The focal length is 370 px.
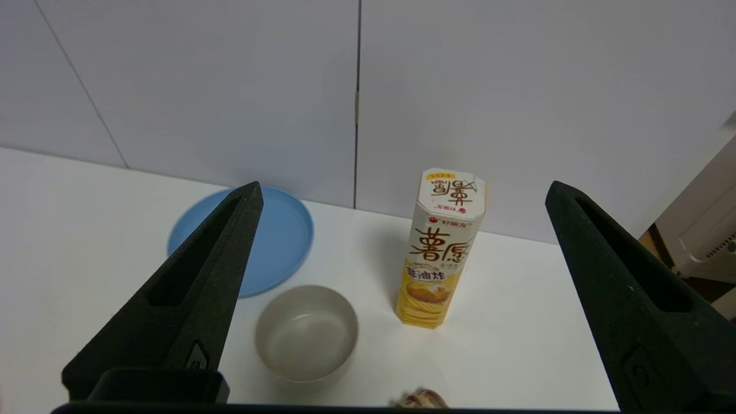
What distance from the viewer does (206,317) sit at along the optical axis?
79 millimetres

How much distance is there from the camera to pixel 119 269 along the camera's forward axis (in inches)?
20.29

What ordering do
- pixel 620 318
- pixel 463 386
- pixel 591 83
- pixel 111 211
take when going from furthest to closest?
pixel 111 211 → pixel 463 386 → pixel 591 83 → pixel 620 318

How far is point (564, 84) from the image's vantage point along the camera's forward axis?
402 millimetres

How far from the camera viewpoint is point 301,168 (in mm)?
575

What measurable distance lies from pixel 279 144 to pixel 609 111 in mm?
422

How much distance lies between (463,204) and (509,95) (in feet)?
0.59

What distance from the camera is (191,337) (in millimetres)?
72

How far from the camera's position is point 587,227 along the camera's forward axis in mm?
96

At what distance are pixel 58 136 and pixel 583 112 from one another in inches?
31.36

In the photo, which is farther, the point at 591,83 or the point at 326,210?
the point at 326,210

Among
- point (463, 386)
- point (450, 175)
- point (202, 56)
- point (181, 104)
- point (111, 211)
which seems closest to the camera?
point (450, 175)

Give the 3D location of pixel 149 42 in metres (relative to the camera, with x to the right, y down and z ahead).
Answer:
(-0.277, -0.209, 0.462)

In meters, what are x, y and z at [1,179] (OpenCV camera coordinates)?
(-0.619, -0.050, 0.620)

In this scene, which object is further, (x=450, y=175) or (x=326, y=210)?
(x=326, y=210)

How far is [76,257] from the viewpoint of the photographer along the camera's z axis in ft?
1.72

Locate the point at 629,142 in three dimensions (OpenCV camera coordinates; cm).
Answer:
(30.7, -8.0, 43.8)

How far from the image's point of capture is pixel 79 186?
0.62m

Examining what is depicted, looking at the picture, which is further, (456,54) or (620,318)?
(456,54)

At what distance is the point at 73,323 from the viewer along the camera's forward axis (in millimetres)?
458

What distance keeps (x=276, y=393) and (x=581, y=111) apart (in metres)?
0.47

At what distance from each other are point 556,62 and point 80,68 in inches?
24.09

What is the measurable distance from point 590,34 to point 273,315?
17.68 inches
